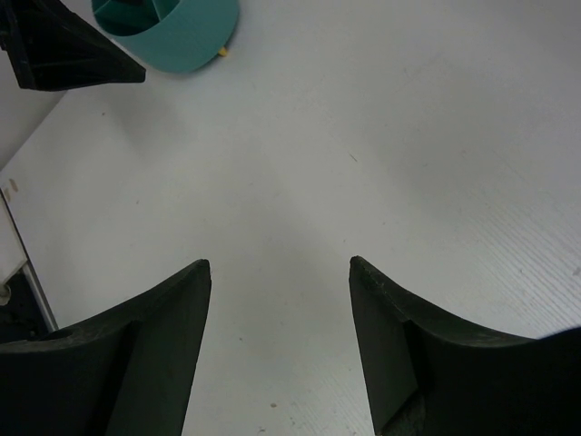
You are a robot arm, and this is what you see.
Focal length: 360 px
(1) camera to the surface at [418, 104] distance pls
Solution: 33.9cm
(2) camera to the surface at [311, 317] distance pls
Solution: 34.5cm
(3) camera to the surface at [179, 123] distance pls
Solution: 44.3cm
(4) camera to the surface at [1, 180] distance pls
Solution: 56.4cm
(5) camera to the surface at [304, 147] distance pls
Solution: 37.5cm
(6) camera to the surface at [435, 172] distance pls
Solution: 32.4cm
